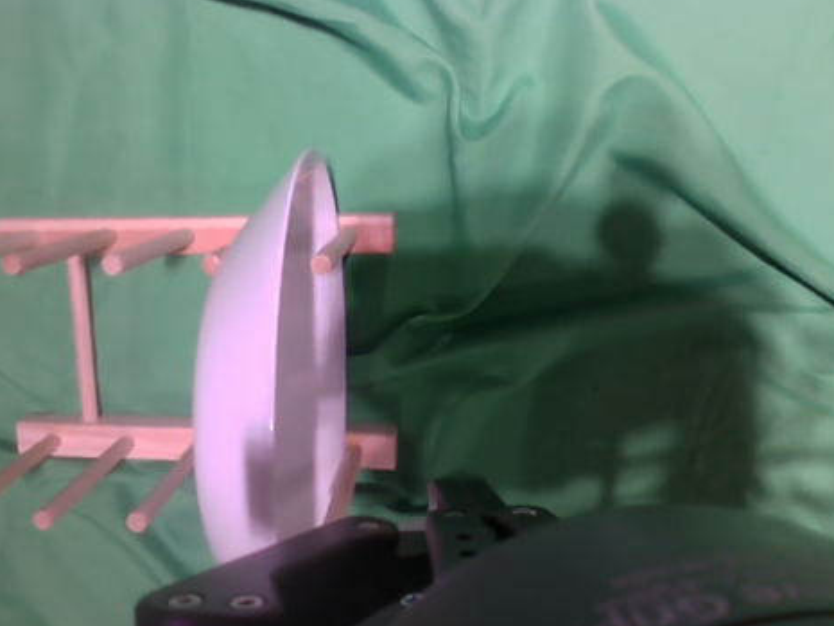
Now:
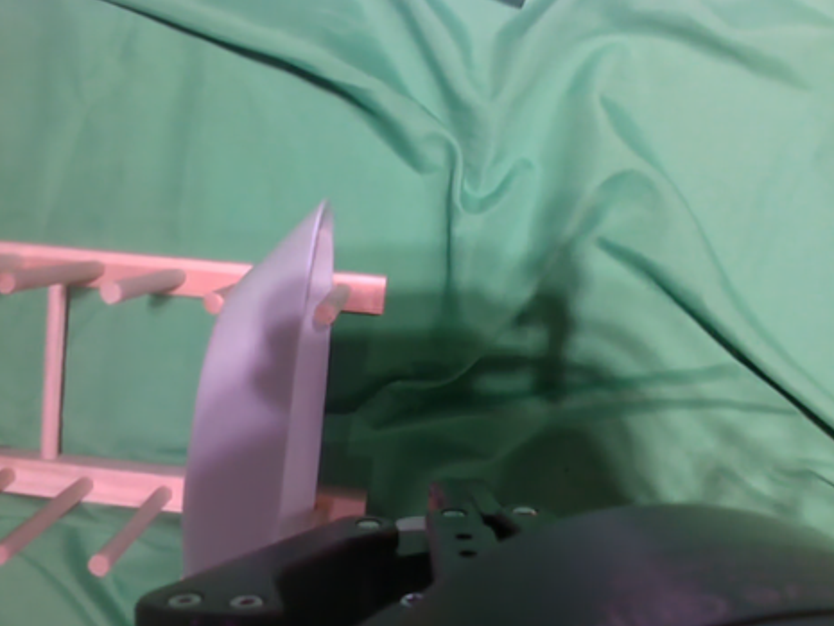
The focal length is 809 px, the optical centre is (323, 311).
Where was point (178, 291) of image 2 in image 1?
[189, 250]
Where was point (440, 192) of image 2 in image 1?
[439, 121]
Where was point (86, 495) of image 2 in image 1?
[129, 453]
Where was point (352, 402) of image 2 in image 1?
[372, 343]
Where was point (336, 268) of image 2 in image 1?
[340, 211]
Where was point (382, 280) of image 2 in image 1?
[389, 218]
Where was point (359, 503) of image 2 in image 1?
[390, 438]
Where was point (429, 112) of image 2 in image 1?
[419, 38]
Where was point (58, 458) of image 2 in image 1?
[98, 420]
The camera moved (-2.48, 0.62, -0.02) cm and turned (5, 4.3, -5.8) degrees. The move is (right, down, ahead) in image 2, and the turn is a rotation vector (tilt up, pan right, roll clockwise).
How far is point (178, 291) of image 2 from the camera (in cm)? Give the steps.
Match in image 1: (189, 250)
Lens distortion: small
With the camera's turn undone = (189, 250) rotated by (-5, -4.3, 5.8) degrees = (130, 304)
Disparity in x = 130 - 178 = -48 px
Pixels from centre = 130 - 323 = -193 px
Depth = (focal length * move right - pixels from centre * move ahead) / disparity = (809 * (-2.48) - (-193) * (-0.02)) / (-48) = (-2006.32 - 3.86) / (-48) = -2010.18 / (-48) = 41.9 cm
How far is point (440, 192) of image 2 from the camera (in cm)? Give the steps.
Match in image 1: (439, 121)
Lens distortion: small
With the camera's turn undone = (439, 121) rotated by (-5, -4.3, 5.8) degrees = (391, 205)
Disparity in x = 391 - 440 = -49 px
Pixels from centre = 391 - 323 = 68 px
Depth = (focal length * move right - pixels from centre * move ahead) / disparity = (809 * (-2.48) - 68 * (-0.02)) / (-49) = (-2006.32 - (-1.36)) / (-49) = -2004.96 / (-49) = 40.9 cm
